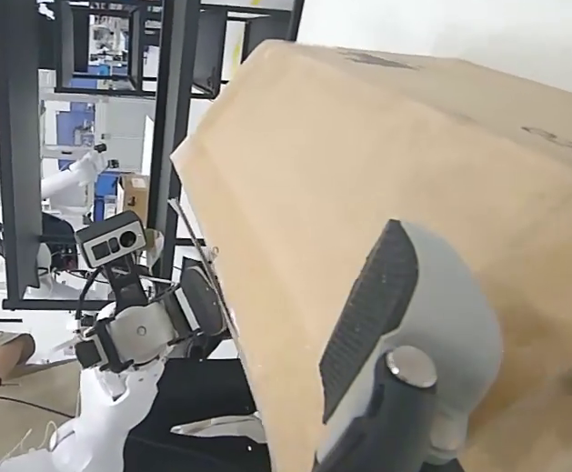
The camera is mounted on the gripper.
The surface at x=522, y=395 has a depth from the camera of 14.2 centimeters.
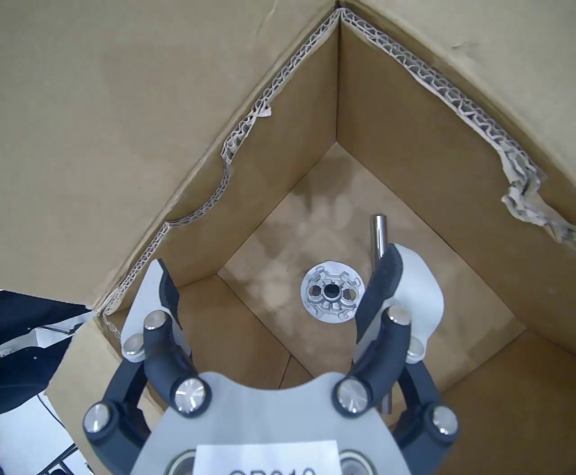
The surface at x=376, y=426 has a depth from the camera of 6.2 centimeters.
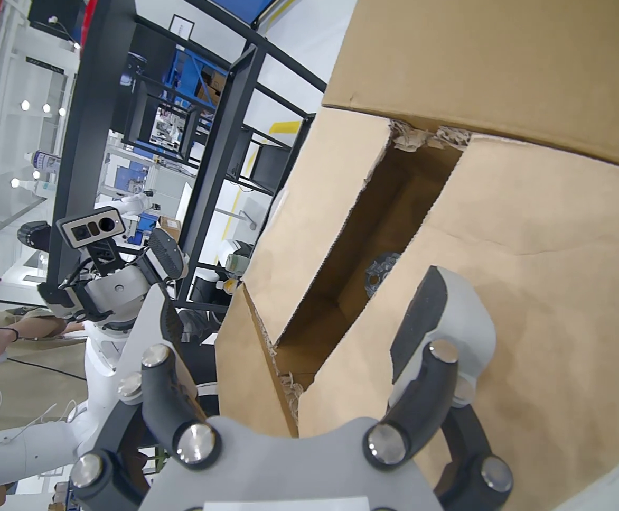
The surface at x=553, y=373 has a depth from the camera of 9.7 centimeters.
